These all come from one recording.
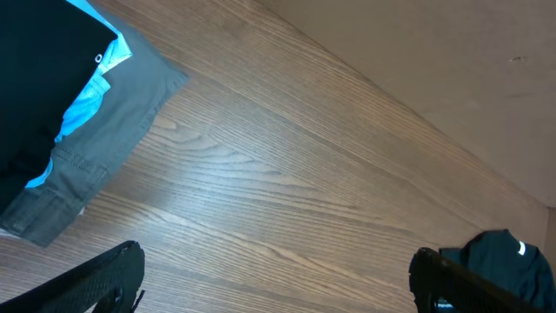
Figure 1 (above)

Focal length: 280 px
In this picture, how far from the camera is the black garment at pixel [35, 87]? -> Approximately 0.251 m
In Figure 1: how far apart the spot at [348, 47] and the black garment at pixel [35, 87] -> Approximately 0.451 m
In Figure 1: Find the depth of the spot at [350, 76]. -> Approximately 0.569 m
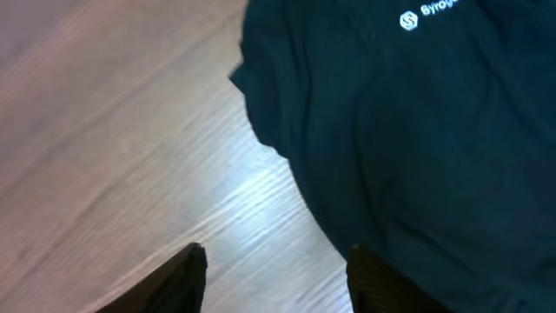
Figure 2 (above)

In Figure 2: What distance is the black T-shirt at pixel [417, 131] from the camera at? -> Approximately 0.355 m
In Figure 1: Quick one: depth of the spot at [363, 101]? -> Approximately 0.580 m
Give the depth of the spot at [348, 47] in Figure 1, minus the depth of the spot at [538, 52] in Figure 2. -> 0.170 m
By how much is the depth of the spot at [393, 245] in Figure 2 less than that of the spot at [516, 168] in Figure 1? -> 0.374 m
